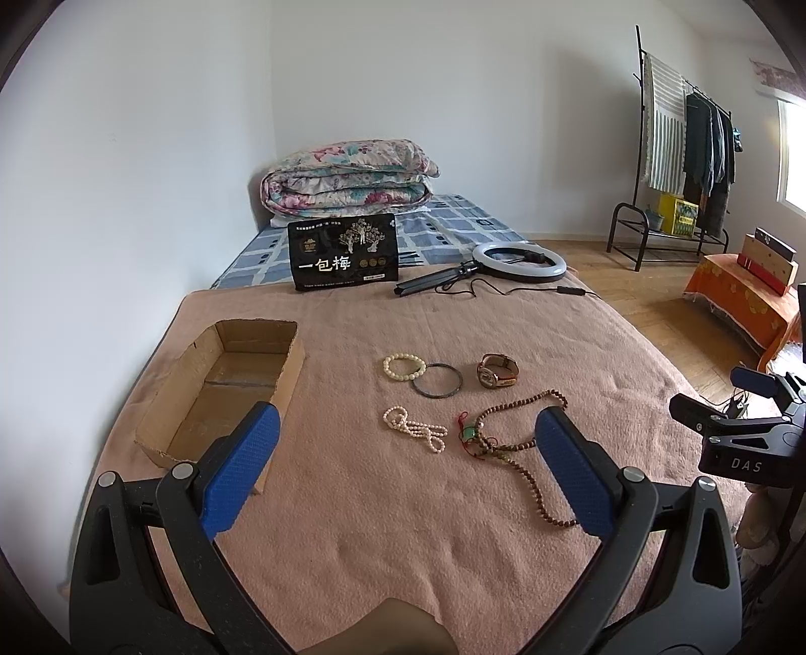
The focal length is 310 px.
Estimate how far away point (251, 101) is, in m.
0.99
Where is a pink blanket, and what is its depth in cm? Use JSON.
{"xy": [403, 504], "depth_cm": 27.6}
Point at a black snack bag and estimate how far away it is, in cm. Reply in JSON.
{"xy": [343, 257], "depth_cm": 65.7}
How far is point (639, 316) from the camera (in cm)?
114.1
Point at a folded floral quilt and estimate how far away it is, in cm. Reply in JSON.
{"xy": [347, 173], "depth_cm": 115.7}
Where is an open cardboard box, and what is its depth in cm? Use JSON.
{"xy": [226, 383], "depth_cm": 41.3}
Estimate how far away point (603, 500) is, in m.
0.06
